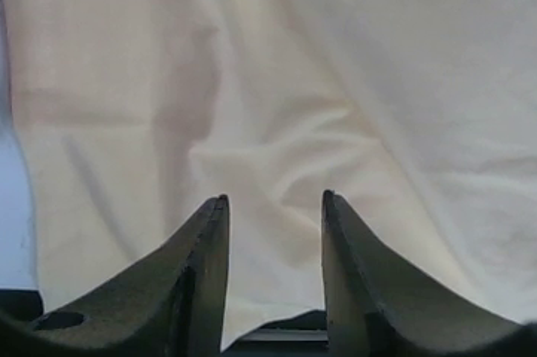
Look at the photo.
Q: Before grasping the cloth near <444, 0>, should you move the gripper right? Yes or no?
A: Yes.
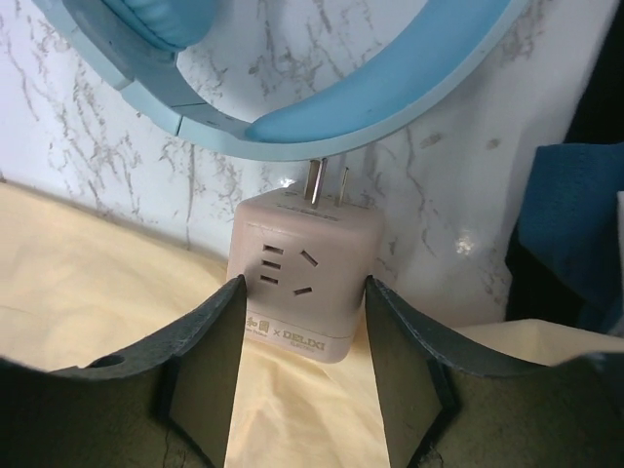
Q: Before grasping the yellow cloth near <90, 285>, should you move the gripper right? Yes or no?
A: No.
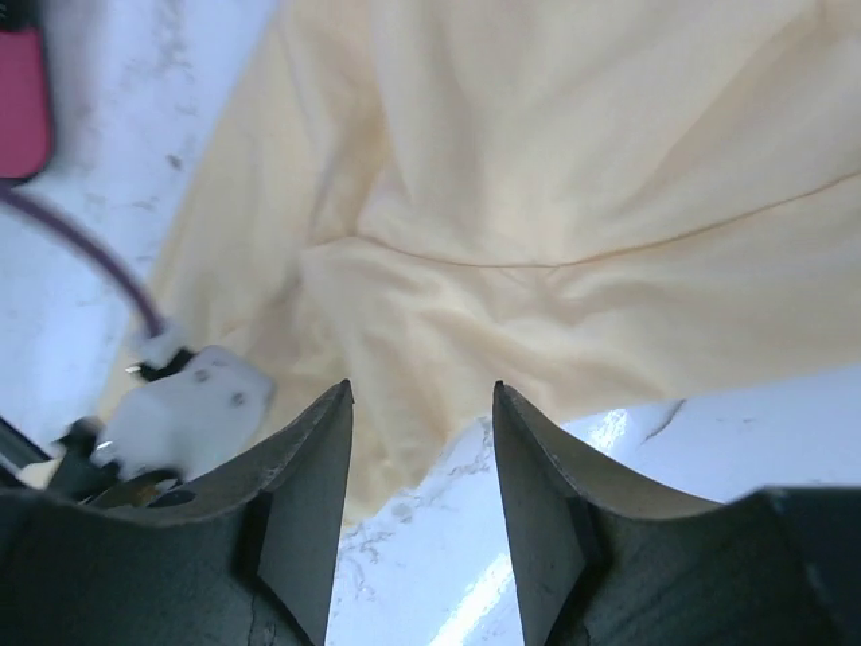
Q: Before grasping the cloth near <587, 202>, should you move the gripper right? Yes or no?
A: Yes.
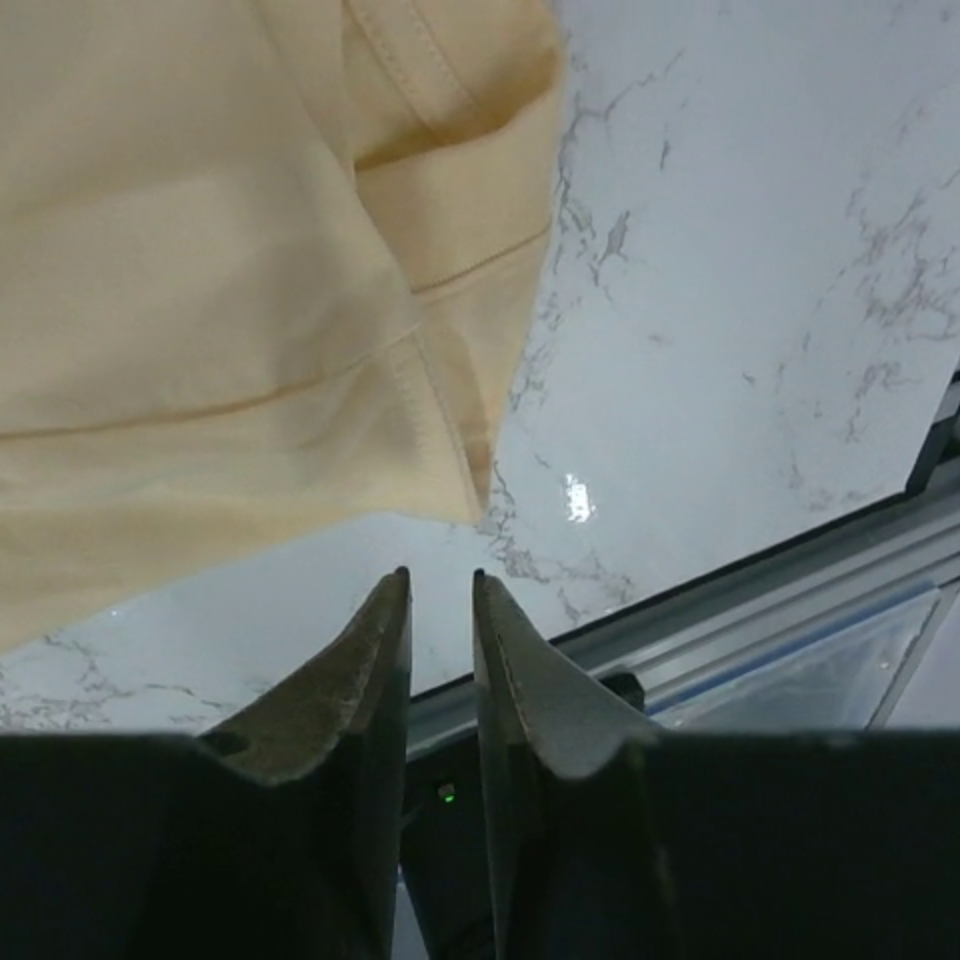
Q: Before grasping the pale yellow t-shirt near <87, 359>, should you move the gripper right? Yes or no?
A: No.
